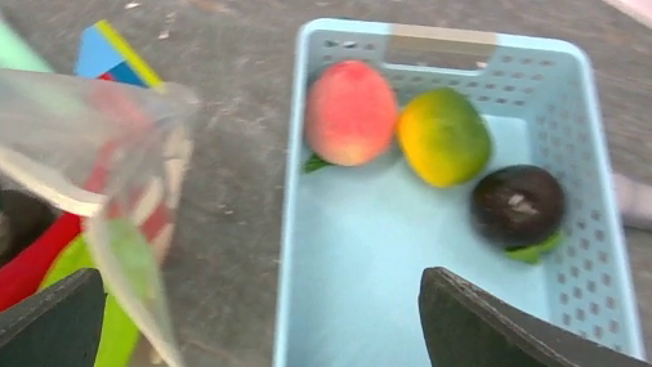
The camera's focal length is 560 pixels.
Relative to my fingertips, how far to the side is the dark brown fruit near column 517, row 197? Roughly 174 mm right.
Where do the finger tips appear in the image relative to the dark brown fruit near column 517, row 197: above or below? The finger tips appear below the dark brown fruit near column 517, row 197 in the image.
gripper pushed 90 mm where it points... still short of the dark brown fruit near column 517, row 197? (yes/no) Yes.
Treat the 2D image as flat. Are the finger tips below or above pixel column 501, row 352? In the 2D image, the finger tips are above pixel column 501, row 352.
